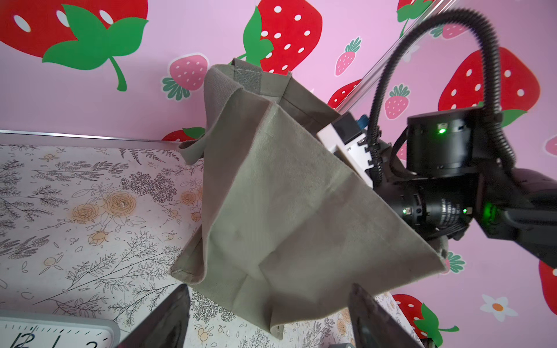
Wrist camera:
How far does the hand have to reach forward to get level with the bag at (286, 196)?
11.7 centimeters along the approach axis.
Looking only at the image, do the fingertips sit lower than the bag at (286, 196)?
Yes.
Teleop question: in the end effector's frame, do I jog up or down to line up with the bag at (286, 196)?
It's down in the gripper's frame.
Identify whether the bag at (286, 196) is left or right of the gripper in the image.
Right.
